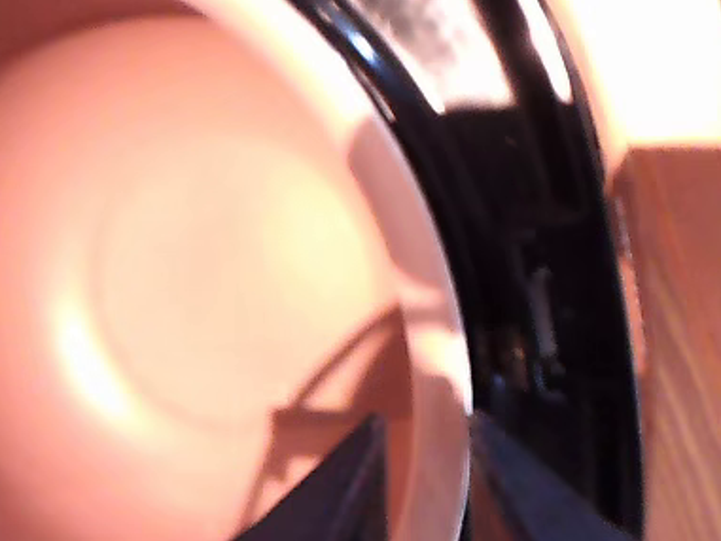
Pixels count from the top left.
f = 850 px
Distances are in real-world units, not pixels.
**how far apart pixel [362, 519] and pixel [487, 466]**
0.7 in

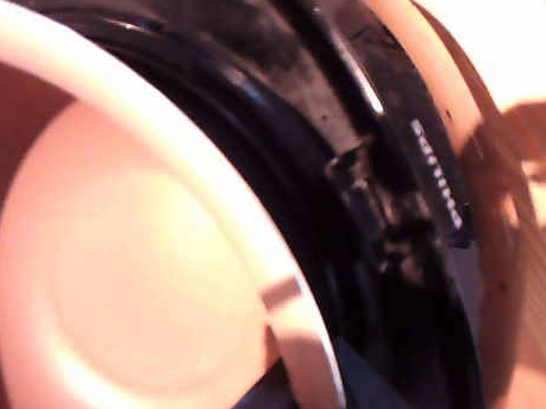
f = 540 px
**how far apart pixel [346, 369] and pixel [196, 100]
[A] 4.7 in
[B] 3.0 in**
[B]

